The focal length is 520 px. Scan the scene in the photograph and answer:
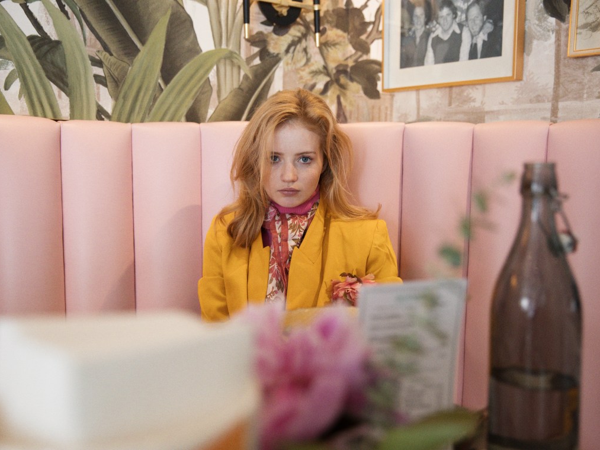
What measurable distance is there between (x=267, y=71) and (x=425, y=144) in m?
0.62

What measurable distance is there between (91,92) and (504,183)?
126cm

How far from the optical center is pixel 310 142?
4.01 feet

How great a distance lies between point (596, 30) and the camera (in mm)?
1159

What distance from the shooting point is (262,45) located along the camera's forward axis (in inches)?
62.8

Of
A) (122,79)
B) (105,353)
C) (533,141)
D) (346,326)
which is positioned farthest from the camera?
(122,79)

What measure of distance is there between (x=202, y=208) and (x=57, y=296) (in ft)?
1.30

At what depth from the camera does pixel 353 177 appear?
1.30 meters

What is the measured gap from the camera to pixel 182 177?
50.7 inches

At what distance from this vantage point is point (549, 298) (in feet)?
1.46

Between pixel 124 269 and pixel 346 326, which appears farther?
pixel 124 269

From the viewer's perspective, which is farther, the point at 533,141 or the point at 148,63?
the point at 148,63

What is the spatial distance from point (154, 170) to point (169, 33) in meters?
0.44

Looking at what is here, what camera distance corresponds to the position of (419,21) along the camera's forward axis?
4.77ft

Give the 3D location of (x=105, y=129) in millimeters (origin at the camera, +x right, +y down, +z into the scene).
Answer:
(-464, -227, 1246)

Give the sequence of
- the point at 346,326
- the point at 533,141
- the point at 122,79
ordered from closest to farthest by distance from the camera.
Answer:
1. the point at 346,326
2. the point at 533,141
3. the point at 122,79

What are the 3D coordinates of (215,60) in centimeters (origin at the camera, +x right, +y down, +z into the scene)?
(-25, -48, 152)

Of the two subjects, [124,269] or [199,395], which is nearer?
[199,395]

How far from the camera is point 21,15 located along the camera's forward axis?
127 centimetres

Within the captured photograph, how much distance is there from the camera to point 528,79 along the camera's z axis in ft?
4.20

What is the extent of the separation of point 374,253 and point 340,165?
0.23 m

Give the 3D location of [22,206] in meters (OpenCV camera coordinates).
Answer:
(-0.62, -0.04, 1.16)

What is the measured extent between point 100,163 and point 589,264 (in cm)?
110
